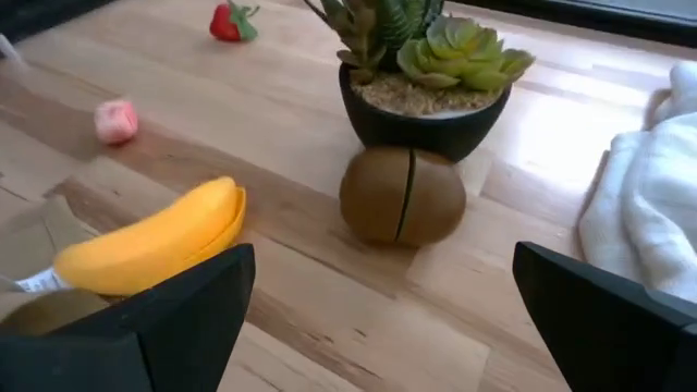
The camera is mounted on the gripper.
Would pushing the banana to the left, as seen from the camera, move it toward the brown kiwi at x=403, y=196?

no

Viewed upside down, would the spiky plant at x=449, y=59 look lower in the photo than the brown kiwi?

yes

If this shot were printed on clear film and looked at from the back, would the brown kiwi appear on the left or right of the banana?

left

